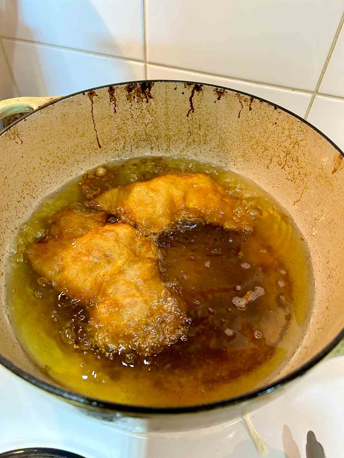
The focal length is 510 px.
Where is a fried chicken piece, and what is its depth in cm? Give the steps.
Location: (173, 203)
Endpoints: (86, 204), (250, 218)
Size in pixels = √((250 − 86)² + (218 − 204)²) = 165 px
Actual size ≈ 12.5 cm
Distance = focal length × actual size ÷ size in pixels = 510 × 12.5 ÷ 165 = 38.6 cm
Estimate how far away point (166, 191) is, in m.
0.382
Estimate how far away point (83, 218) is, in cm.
37.6
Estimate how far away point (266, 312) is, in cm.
34.3
